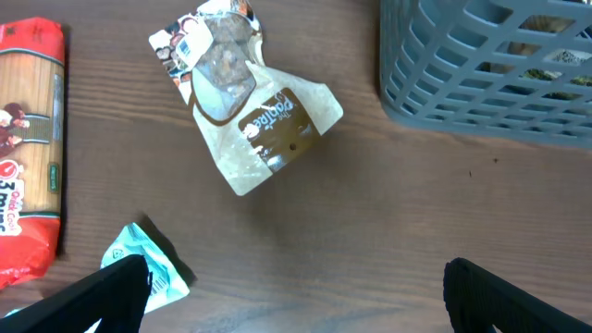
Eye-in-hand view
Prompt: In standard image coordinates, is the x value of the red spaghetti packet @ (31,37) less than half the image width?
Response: Yes.

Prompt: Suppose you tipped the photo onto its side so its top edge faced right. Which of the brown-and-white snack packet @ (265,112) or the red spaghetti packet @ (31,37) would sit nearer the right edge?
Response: The red spaghetti packet.

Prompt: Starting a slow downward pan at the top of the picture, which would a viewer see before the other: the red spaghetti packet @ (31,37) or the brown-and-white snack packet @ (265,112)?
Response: The red spaghetti packet.

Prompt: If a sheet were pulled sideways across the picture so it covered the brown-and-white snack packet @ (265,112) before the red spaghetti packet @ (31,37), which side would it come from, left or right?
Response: Right.

